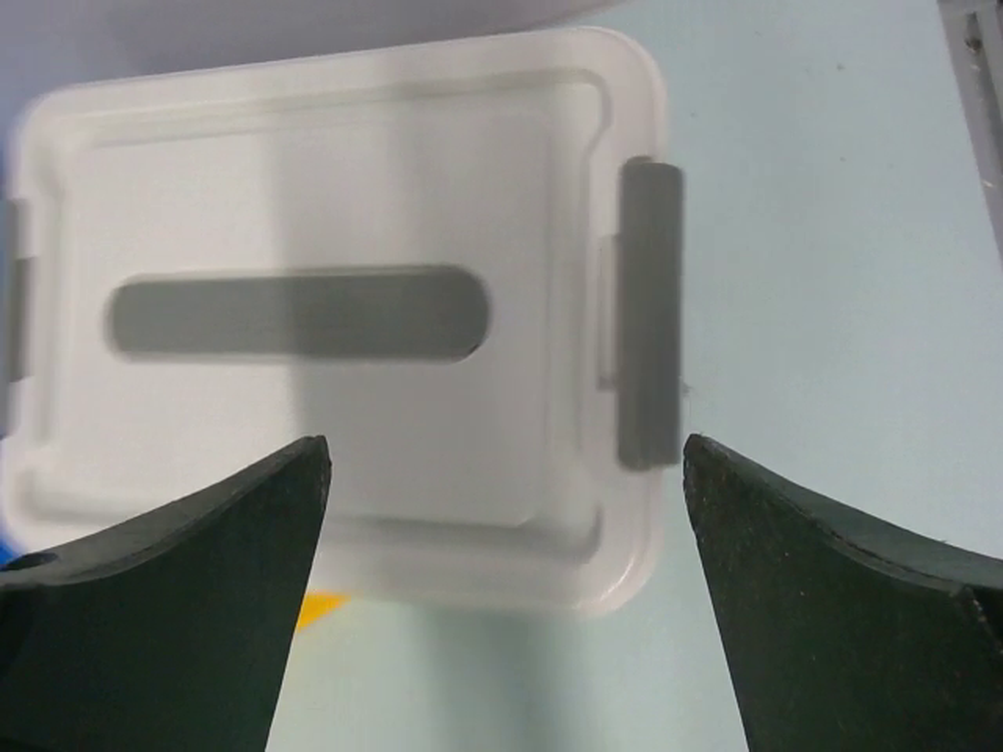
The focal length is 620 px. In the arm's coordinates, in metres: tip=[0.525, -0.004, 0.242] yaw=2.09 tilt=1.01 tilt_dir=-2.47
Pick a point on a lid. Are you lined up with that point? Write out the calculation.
Lid: pixel (345, 314)
Going straight down, the gripper lands at: (553, 448)
Gap right in the picture ≈ -0.083 m
Gap up in the picture ≈ 0.053 m
Picture right, in the arm's axes = (cos(yaw), sin(yaw)) = (cos(2.09), sin(2.09)) = (-0.496, 0.868)
Picture up, in the arm's axes = (-sin(yaw), cos(yaw)) = (-0.868, -0.496)
Move = gap right × picture right + gap up × picture up = -0.083 × (-0.496, 0.868) + 0.053 × (-0.868, -0.496) = (-0.005, -0.098) m
New position = tip + move = (0.525, -0.004) + (-0.005, -0.098) = (0.520, -0.102) m
Distance to move = √((-0.005)² + (-0.098)²) = 0.098 m
Lined up (within 0.02 m)? 0.098 ≥ 0.02, so no
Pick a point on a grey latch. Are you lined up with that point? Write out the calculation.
Grey latch: pixel (648, 314)
Going straight down, the gripper lands at: (553, 448)
Gap right in the picture ≈ 0.034 m
Gap up in the picture ≈ 0.047 m
Picture right, in the arm's axes = (cos(yaw), sin(yaw)) = (cos(2.09), sin(2.09)) = (-0.496, 0.868)
Picture up, in the arm's axes = (-sin(yaw), cos(yaw)) = (-0.868, -0.496)
Move = gap right × picture right + gap up × picture up = 0.034 × (-0.496, 0.868) + 0.047 × (-0.868, -0.496) = (-0.058, 0.006) m
New position = tip + move = (0.525, -0.004) + (-0.058, 0.006) = (0.467, 0.002) m
Distance to move = √((-0.058)² + 0.006²) = 0.058 m
Lined up (within 0.02 m)? 0.058 ≥ 0.02, so no
